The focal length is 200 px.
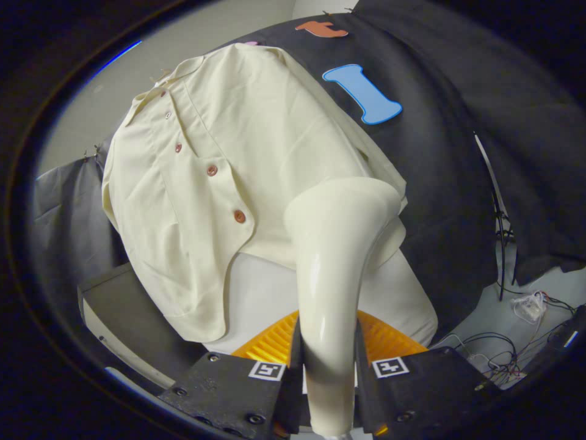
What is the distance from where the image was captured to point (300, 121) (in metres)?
0.203

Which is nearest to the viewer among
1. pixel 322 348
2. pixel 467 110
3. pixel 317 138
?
pixel 322 348

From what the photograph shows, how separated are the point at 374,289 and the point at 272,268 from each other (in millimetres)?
112

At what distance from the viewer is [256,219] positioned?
211mm

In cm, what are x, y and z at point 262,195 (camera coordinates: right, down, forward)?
(-3.3, -2.9, 21.1)

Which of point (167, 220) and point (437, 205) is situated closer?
point (167, 220)

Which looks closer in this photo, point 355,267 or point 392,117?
point 355,267

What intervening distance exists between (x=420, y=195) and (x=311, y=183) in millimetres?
467

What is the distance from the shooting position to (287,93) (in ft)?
0.666

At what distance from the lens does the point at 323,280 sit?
0.352 ft

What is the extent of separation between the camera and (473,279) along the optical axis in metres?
0.508

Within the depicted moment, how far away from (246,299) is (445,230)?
0.610 m

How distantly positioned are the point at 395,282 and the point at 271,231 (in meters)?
0.145

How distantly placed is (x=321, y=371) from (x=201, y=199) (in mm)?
220

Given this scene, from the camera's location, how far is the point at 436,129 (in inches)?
18.19

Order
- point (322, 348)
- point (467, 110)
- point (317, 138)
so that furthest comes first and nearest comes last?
point (467, 110)
point (317, 138)
point (322, 348)

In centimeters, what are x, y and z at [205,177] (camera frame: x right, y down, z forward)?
(-10.6, -5.7, 21.8)

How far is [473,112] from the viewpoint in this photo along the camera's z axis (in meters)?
0.420

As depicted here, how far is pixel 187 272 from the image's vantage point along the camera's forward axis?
227 mm

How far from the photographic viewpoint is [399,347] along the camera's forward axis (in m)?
0.072

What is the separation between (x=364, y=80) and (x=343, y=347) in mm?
756

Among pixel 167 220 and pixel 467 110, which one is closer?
pixel 167 220

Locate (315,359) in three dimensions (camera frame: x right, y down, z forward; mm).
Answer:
(8, 90, 86)
